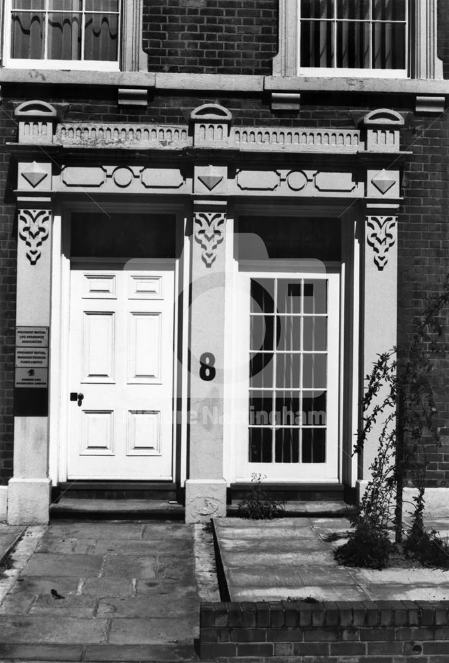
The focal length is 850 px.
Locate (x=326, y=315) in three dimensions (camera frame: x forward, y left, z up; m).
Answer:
(8.86, -1.07, 0.16)

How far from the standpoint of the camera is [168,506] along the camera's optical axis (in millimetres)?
8484

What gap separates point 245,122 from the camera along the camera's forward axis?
867 centimetres

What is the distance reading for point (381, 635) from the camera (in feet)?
17.0

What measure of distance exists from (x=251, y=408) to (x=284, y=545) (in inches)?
72.4

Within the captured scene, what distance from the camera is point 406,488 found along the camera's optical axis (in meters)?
8.59

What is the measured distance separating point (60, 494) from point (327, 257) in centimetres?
368

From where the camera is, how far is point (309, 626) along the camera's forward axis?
17.0ft

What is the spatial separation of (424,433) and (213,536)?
245 centimetres

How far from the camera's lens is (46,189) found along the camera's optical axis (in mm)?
8359

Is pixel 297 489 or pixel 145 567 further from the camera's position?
pixel 297 489

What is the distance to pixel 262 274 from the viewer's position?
883cm

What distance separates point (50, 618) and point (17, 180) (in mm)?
4390

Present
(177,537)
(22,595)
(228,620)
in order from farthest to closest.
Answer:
(177,537), (22,595), (228,620)

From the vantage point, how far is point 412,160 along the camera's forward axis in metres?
8.68

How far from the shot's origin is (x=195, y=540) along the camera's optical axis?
25.9ft

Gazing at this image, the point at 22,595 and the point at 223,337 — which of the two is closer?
the point at 22,595

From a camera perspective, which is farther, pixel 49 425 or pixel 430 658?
pixel 49 425

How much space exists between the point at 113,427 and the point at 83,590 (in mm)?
2520

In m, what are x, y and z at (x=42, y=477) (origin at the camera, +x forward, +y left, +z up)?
(8.31, 1.79, -1.43)

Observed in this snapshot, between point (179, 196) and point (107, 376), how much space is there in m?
1.99

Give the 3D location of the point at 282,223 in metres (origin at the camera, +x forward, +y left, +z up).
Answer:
(8.85, -0.60, 1.13)

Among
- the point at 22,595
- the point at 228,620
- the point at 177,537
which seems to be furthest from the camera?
the point at 177,537
